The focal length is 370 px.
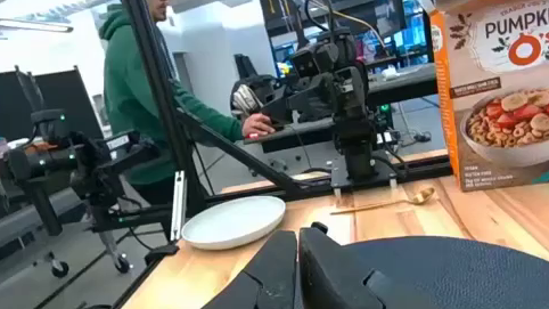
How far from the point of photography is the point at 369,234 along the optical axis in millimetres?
549

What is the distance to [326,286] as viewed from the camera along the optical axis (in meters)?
0.08

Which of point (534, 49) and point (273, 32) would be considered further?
point (273, 32)

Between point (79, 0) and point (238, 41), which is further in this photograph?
point (238, 41)

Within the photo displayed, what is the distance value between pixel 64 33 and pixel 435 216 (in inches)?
193.43

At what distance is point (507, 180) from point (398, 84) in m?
0.60

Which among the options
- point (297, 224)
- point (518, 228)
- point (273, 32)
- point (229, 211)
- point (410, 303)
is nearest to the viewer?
point (410, 303)

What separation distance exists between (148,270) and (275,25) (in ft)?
15.70

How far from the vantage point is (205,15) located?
5.06 m

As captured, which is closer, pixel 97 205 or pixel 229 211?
pixel 229 211

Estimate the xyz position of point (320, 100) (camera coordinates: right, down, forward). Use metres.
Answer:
(0.071, -0.082, 0.578)

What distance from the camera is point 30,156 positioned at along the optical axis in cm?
71.9

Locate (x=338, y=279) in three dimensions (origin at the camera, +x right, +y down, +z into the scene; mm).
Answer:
(13, 25, 71)

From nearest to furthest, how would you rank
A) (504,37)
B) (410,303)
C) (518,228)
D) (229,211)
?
(410,303) → (518,228) → (504,37) → (229,211)

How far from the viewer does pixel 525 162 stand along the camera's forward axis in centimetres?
57.0

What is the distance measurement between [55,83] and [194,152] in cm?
303.8

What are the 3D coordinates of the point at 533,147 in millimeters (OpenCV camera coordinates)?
(391, -10, 563)

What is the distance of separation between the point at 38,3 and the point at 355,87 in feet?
16.11

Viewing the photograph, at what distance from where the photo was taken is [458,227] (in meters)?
0.51

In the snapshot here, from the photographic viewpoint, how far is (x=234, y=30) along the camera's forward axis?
16.720 feet

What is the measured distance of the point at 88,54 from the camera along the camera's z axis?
14.755 ft

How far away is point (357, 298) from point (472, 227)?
1.678ft

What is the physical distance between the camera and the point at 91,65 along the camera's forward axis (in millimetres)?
4530
